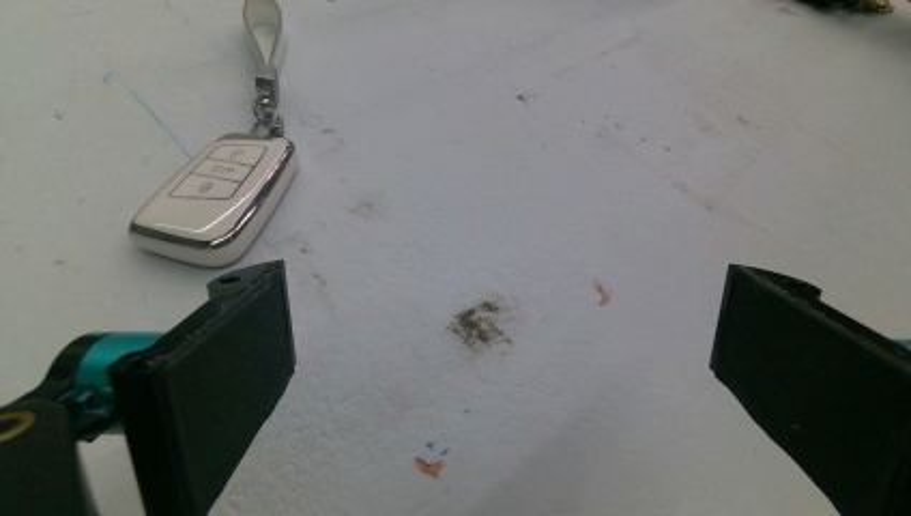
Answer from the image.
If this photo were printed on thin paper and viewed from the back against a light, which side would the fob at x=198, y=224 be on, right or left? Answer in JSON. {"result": "right"}
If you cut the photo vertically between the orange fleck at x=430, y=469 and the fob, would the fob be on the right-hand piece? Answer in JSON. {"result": "no"}
